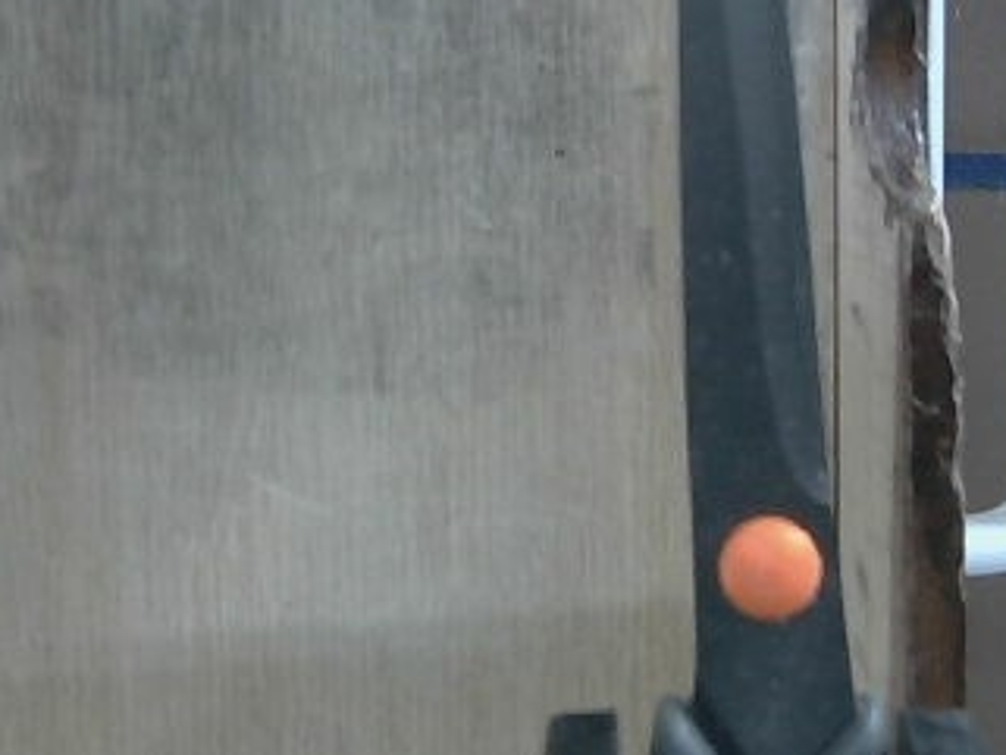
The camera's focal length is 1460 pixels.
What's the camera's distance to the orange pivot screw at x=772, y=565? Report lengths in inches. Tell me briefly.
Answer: The orange pivot screw at x=772, y=565 lies at roughly 6 in from the camera.
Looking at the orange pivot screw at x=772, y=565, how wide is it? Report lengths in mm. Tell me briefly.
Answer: The width across the orange pivot screw at x=772, y=565 works out to 10 mm.
